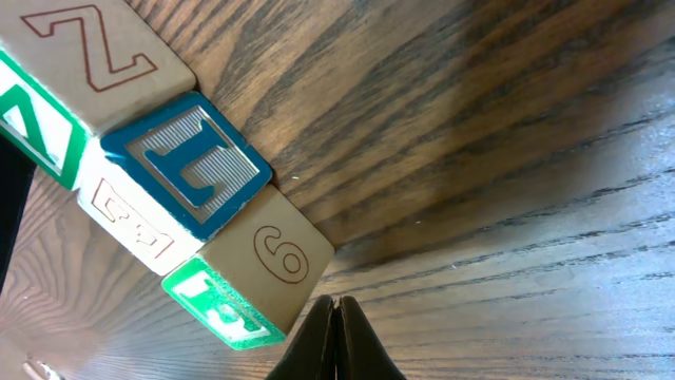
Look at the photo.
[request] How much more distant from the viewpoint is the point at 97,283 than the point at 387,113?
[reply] About 14.3 centimeters.
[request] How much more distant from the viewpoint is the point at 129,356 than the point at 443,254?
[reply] About 20.6 centimeters.
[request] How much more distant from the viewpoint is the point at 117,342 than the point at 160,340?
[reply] About 5.4 centimeters.
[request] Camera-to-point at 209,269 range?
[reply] About 7.7 centimeters.
